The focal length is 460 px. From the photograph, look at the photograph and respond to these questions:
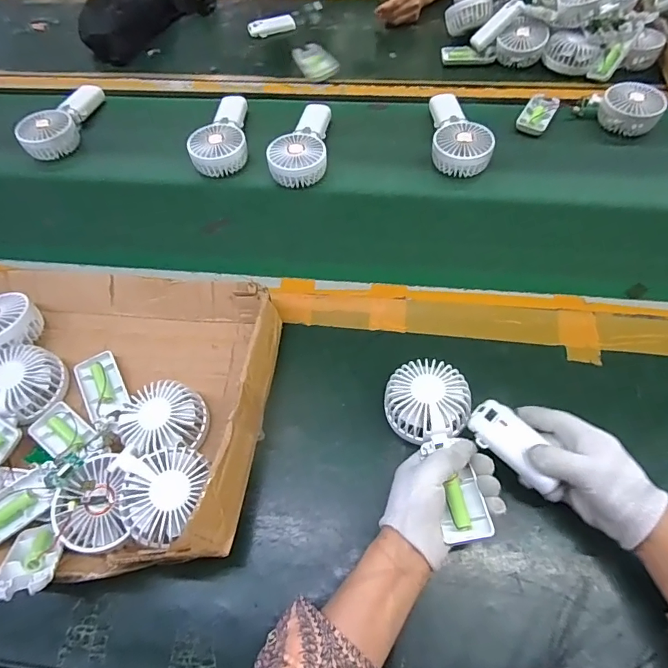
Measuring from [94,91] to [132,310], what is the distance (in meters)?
0.493

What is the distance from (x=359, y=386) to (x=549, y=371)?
0.217 meters

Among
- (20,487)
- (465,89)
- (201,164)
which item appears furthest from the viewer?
(465,89)

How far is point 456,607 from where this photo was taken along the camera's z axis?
0.410 metres

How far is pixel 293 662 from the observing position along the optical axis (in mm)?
351

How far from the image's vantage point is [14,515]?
443 mm

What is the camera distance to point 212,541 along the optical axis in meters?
0.396

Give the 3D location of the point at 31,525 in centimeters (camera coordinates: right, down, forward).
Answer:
(-30.0, 19.0, 45.2)

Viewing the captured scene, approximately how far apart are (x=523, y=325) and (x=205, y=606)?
0.449m

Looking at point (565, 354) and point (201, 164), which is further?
point (201, 164)

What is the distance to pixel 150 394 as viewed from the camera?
0.483m

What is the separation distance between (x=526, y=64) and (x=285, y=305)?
0.646 metres

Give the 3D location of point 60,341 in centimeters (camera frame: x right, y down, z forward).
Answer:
(-34.8, 1.0, 58.1)

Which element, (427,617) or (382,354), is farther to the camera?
(382,354)

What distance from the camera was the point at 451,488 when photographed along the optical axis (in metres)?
0.415

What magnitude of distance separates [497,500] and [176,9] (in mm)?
1133

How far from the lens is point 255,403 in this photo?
0.469m

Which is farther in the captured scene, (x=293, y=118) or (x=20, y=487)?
(x=293, y=118)

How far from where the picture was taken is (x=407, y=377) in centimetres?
48.3

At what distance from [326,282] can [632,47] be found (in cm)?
65.6

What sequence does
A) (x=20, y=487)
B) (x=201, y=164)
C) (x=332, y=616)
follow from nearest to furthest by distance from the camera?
(x=332, y=616) < (x=20, y=487) < (x=201, y=164)

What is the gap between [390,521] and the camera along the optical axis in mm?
388

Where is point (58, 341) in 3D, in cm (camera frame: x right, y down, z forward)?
(-35.1, 0.9, 58.1)
